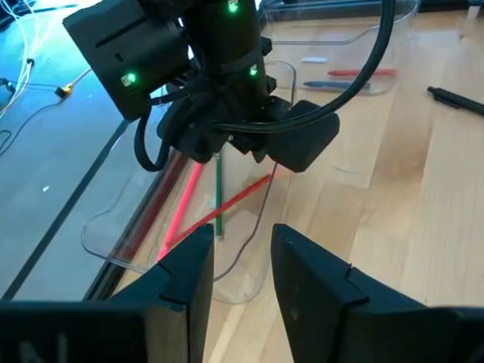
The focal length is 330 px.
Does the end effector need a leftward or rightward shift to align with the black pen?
Right.
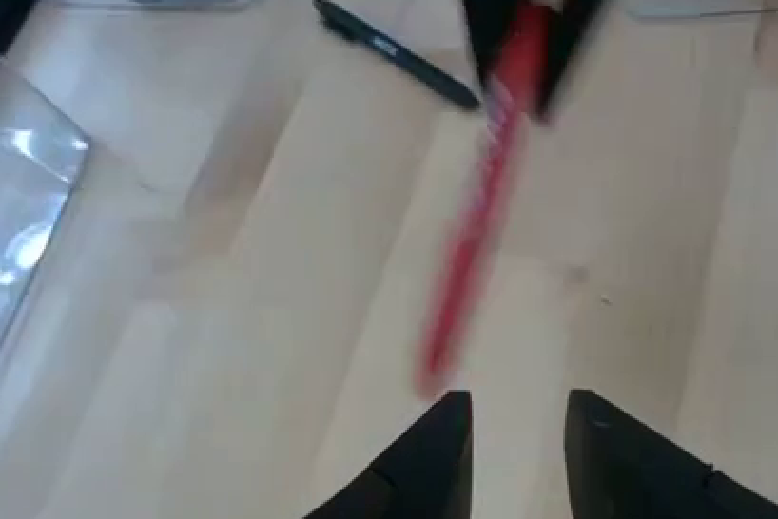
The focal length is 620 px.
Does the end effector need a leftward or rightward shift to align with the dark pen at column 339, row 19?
Left.
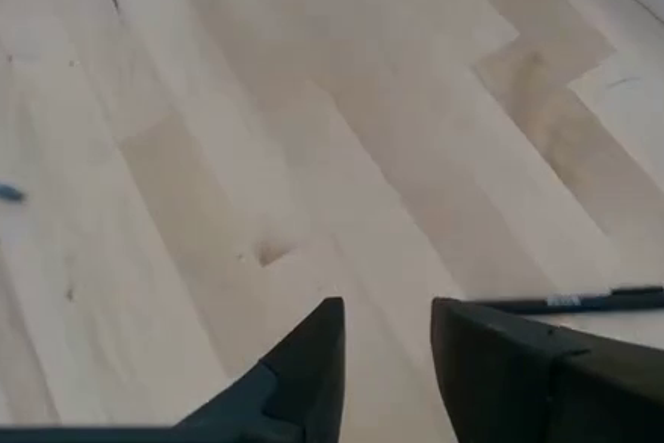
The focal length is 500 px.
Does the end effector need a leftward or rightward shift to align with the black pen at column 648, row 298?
Right.
